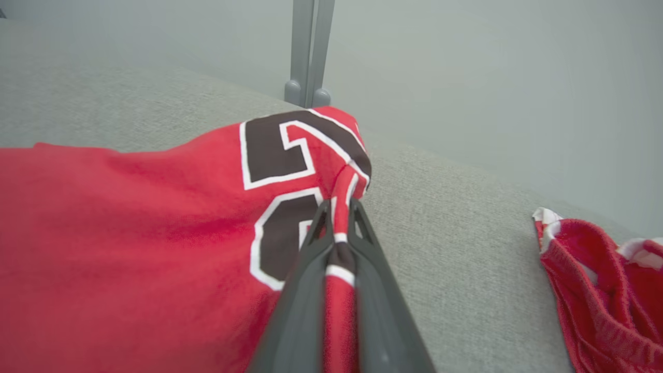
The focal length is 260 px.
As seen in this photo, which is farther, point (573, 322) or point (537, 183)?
point (537, 183)

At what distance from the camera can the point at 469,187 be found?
9.82 inches

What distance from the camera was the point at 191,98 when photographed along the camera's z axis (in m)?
0.26

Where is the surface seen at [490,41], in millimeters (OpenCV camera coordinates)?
(274, -248, 431)

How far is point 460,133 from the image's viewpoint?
557 mm

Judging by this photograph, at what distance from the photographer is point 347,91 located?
1.880ft

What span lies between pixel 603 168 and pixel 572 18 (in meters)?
0.32

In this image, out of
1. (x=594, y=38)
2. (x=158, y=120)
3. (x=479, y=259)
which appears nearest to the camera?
(x=479, y=259)

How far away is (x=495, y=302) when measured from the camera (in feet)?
0.54

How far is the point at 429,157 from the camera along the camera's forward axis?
0.911ft

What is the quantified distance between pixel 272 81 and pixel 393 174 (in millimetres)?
489

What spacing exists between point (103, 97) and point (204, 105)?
9.0cm

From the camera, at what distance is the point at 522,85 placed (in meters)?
0.46

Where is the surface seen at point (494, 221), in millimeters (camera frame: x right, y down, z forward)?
(141, 32, 219)

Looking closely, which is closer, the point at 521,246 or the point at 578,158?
the point at 521,246

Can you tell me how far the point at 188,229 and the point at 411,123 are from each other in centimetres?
53.7

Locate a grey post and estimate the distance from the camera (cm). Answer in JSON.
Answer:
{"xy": [307, 51], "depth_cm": 54.0}

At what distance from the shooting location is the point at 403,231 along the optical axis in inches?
7.45
